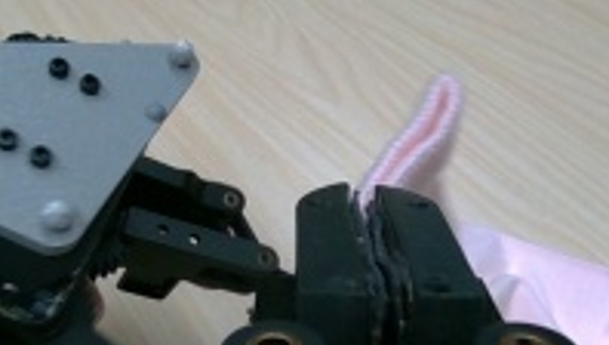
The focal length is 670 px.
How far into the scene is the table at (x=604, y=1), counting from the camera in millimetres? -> approx. 434 millimetres
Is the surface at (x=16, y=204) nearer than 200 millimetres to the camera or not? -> yes
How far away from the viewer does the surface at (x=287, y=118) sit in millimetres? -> approx. 378 millimetres
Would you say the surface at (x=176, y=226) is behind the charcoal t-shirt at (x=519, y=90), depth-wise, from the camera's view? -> not found
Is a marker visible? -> no
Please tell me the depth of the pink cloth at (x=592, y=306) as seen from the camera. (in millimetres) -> approx. 287 millimetres
